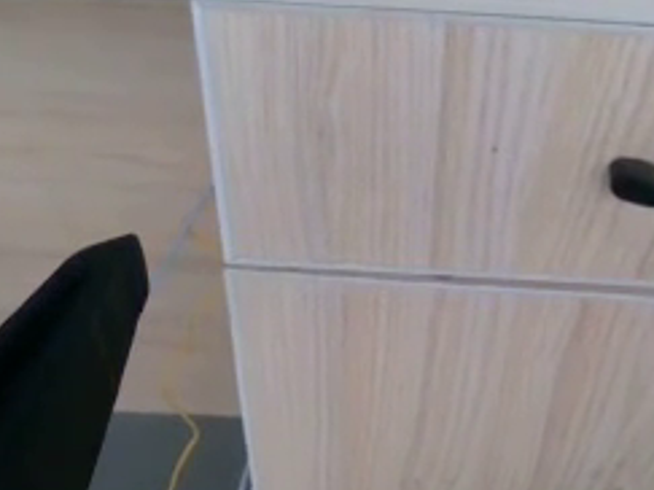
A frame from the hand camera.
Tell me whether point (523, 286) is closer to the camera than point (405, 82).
No.
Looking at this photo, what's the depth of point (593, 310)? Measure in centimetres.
Around 37.7 cm.
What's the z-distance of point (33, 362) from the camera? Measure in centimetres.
Around 10.1 cm.
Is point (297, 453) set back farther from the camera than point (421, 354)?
Yes.
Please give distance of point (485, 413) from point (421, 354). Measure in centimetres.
Around 5.8 cm.
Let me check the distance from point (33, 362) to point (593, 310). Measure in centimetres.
Around 31.4 cm.
